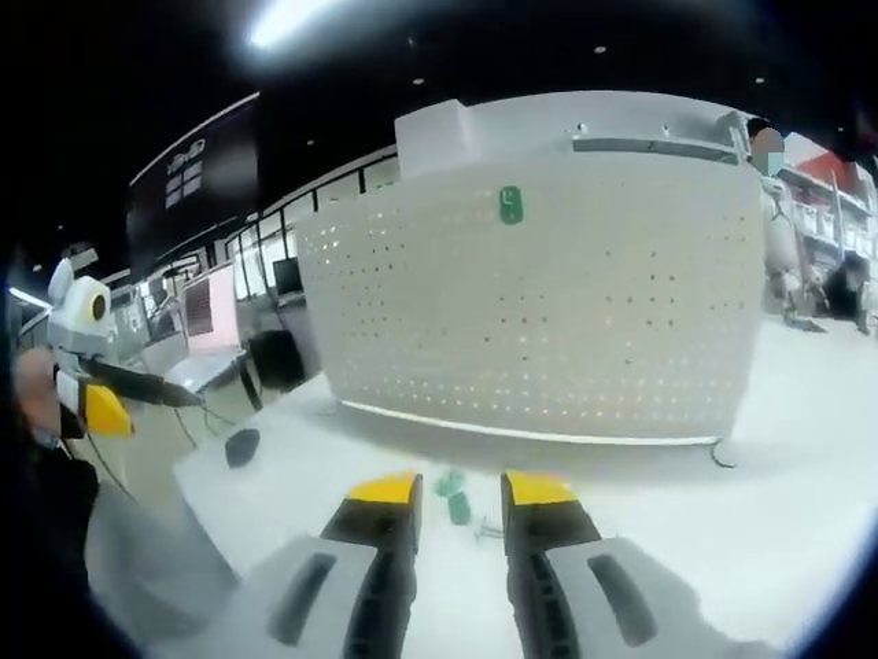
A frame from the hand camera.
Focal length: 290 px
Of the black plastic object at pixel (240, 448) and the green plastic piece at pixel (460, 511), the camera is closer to the green plastic piece.
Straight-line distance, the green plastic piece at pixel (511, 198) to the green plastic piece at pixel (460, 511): 0.358 m.
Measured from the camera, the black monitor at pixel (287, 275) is 2.604 m away.
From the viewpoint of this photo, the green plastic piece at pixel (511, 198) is 0.301 m away.
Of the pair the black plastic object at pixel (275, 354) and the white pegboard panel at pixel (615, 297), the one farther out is the black plastic object.
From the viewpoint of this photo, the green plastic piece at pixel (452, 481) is 0.328 m away.
